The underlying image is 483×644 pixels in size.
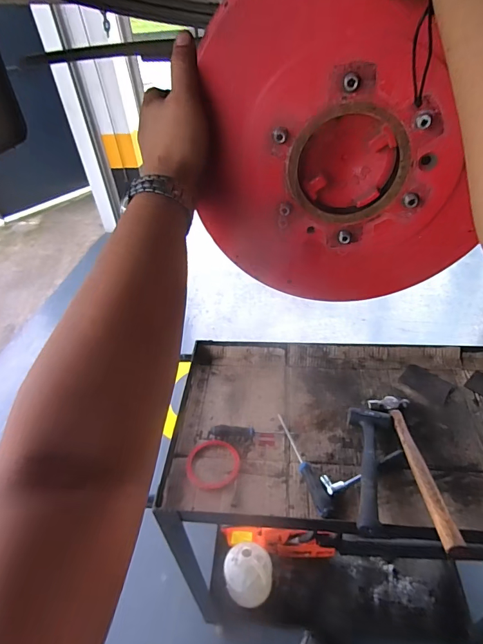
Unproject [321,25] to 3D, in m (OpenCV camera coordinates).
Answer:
(0.061, -0.226, 0.288)

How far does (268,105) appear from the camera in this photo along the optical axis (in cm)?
32.8

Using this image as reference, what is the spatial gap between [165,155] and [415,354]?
85.5 cm

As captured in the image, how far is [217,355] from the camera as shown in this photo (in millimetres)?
1036

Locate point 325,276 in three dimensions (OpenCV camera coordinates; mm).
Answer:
(98, -53, 439)

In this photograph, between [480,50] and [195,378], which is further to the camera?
[195,378]

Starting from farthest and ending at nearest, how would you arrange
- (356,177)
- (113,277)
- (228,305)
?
(228,305)
(356,177)
(113,277)

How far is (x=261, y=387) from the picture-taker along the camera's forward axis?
96.4cm

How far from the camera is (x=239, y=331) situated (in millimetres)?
2380

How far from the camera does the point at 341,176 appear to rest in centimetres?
38.6

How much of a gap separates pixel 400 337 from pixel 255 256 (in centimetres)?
202.2

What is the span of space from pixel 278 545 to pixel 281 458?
0.65 m

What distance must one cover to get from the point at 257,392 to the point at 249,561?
21.88 inches

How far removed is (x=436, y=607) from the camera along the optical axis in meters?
1.19

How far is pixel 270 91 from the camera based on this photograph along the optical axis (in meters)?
0.32

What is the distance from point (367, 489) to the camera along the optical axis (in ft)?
2.28

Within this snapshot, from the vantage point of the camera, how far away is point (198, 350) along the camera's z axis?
1.03 m

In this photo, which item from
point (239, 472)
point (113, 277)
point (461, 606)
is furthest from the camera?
point (461, 606)

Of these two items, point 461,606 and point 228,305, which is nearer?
point 461,606

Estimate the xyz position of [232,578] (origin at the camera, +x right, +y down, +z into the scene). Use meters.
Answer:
(-0.029, 0.784, 1.150)

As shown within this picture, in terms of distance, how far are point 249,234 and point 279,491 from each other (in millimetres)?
538

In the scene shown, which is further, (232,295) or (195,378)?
(232,295)

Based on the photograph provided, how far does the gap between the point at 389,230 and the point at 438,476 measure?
0.59 meters
